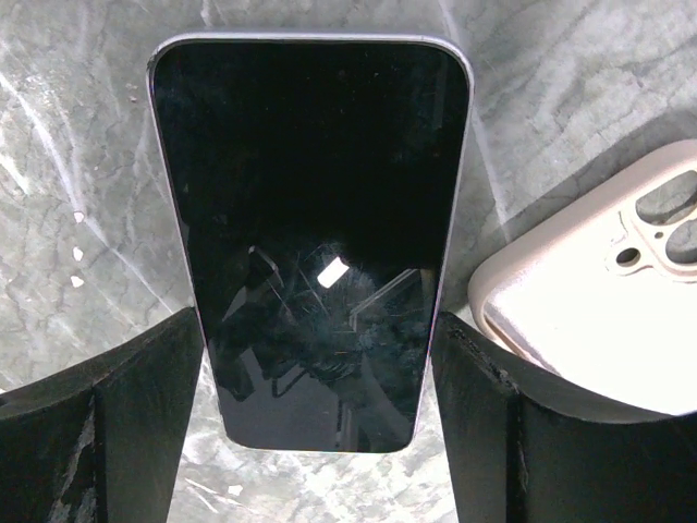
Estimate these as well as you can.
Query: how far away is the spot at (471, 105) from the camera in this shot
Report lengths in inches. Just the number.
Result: 4.2
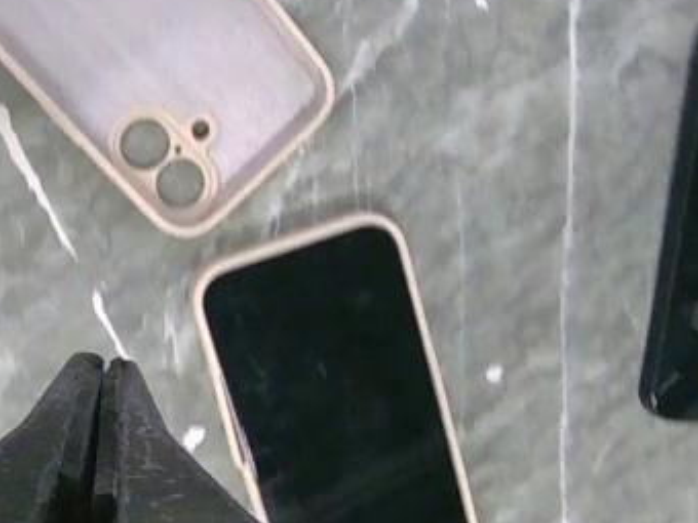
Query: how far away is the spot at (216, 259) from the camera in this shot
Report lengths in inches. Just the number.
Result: 11.6
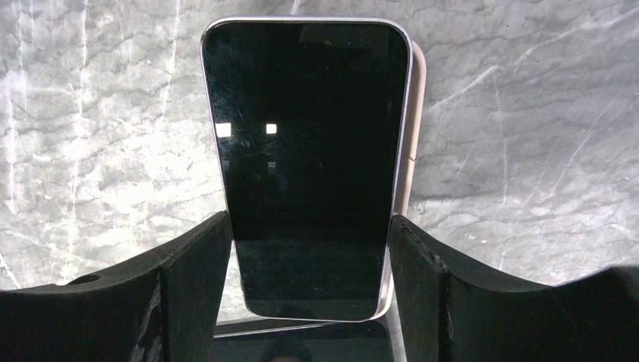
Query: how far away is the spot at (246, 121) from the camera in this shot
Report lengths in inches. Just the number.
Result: 4.7
